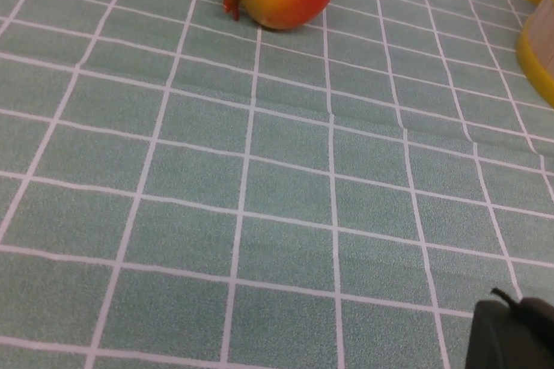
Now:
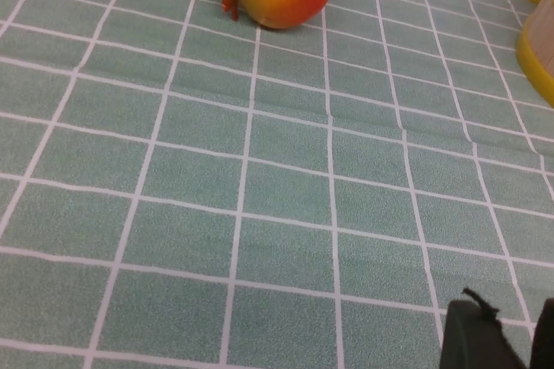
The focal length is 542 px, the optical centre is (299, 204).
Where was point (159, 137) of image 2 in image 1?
[161, 135]
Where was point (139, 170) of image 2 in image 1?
[141, 169]
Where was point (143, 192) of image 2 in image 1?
[145, 190]
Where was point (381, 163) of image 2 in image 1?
[381, 163]
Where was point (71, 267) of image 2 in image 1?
[73, 265]
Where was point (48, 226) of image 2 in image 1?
[50, 224]
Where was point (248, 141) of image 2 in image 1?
[249, 139]
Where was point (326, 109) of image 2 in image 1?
[327, 108]
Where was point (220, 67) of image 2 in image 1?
[221, 66]
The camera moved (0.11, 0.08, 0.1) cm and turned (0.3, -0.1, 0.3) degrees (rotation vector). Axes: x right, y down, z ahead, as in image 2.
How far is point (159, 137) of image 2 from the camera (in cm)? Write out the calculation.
In image 1: (161, 135)
Lens distortion: small
With the camera's turn undone = (161, 135) rotated by (-0.3, 0.1, -0.3) degrees = (162, 139)
Shift in x = 162 − 159 = 3 px, too small to triangulate
Estimated depth ≈ 27.8 cm
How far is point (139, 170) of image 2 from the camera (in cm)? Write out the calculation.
In image 1: (141, 169)
Lens distortion: small
With the camera's turn undone = (141, 169) rotated by (-0.3, 0.1, -0.3) degrees = (142, 173)
Shift in x = 142 − 139 = 3 px, too small to triangulate
Estimated depth ≈ 25.9 cm
